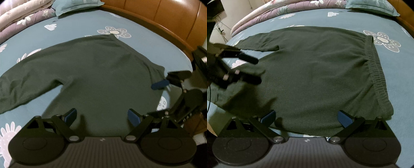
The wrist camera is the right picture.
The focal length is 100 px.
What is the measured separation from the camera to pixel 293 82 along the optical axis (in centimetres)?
19.4

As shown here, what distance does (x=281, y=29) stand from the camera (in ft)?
1.324

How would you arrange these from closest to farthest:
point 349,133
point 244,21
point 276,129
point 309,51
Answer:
point 349,133 → point 276,129 → point 309,51 → point 244,21

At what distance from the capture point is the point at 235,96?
208 mm

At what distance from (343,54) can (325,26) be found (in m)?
0.233

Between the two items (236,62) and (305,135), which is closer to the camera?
(305,135)

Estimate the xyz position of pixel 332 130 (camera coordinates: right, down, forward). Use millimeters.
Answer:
(35, 62, 131)

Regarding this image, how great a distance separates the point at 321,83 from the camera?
17.8 cm

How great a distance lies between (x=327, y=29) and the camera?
11.99 inches

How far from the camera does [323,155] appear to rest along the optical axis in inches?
1.65

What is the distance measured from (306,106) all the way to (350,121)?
84 mm

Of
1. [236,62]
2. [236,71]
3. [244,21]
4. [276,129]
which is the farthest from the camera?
[244,21]

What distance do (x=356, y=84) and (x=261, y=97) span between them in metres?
0.192

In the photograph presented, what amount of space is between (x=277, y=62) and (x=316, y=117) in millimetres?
177

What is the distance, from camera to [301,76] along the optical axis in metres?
0.197

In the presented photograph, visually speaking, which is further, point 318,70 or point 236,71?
point 318,70

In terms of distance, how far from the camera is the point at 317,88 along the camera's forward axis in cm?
17.4

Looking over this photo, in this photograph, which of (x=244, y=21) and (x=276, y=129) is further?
(x=244, y=21)

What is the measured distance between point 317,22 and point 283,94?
39.3 centimetres

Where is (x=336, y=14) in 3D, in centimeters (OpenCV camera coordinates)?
(17.2, -46.1, 44.5)

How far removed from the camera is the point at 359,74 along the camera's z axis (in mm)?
165

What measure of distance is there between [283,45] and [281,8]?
0.796m

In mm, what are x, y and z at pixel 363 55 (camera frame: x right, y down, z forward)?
(126, -76, 186)
